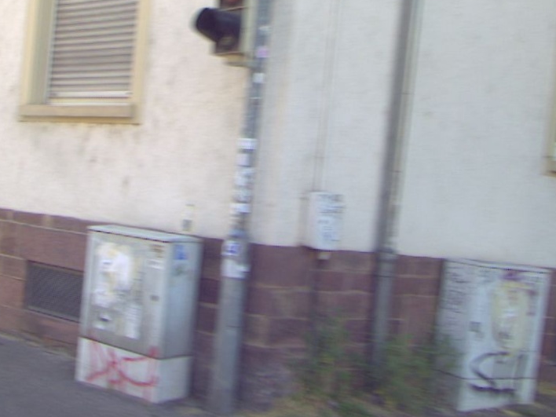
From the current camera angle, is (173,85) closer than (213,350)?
No

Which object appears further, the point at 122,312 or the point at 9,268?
the point at 9,268

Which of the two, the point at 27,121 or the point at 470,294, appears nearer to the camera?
the point at 470,294

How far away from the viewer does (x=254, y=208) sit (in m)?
5.17

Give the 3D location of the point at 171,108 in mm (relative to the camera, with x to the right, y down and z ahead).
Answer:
(-786, -699, 5642)

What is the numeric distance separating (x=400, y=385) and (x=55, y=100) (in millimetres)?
3662

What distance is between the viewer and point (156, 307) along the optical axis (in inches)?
199

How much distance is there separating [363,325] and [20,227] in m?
3.05

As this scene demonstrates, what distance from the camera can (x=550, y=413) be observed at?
239 inches

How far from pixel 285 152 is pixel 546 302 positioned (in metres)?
2.51

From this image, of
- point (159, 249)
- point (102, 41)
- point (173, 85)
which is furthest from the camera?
point (102, 41)

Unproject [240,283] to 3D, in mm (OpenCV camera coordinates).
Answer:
(-247, 469, 4969)

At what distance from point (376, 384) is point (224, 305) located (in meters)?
1.22

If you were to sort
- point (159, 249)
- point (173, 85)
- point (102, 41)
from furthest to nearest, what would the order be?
point (102, 41)
point (173, 85)
point (159, 249)

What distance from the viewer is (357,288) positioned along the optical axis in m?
5.47

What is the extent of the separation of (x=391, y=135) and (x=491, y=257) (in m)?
1.47

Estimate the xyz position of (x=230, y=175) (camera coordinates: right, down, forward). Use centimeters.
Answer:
(-34, -22, 532)

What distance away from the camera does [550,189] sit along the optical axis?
669 centimetres

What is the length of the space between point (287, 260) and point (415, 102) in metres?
1.57

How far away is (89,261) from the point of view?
5.92m

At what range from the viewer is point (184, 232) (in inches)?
213

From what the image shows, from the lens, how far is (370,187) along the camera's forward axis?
5.55m

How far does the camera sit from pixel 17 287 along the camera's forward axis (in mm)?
6466
